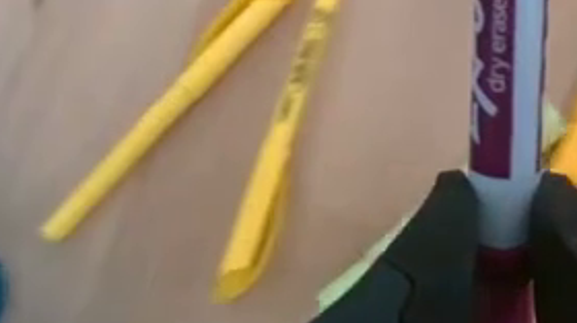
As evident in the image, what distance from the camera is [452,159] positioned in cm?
26.8

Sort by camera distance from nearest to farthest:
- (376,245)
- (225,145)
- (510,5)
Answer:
(510,5), (376,245), (225,145)

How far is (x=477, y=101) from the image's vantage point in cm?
9.3

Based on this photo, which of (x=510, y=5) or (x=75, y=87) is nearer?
(x=510, y=5)

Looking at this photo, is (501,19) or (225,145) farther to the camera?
(225,145)

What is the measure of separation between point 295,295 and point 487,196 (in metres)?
0.19

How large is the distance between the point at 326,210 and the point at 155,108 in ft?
0.26

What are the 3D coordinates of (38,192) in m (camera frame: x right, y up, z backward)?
(-0.095, -0.011, -0.292)

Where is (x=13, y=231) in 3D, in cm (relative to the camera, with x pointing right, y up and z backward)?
(-10.3, -2.6, -29.2)

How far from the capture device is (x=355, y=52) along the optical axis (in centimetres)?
27.8

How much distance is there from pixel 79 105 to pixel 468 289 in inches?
9.78

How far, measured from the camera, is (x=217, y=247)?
28.0 centimetres

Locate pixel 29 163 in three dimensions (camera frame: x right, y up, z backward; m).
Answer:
(-0.099, 0.000, -0.294)

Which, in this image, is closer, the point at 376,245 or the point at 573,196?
the point at 573,196

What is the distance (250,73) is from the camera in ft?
0.93

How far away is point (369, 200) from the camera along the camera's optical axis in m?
0.27

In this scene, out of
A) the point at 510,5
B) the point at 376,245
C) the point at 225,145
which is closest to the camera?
the point at 510,5

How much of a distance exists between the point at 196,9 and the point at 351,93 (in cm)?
7.3

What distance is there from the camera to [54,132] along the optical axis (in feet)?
0.96

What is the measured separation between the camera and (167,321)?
0.28 meters

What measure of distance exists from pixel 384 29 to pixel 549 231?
0.20 meters

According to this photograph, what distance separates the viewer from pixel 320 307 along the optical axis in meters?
0.27
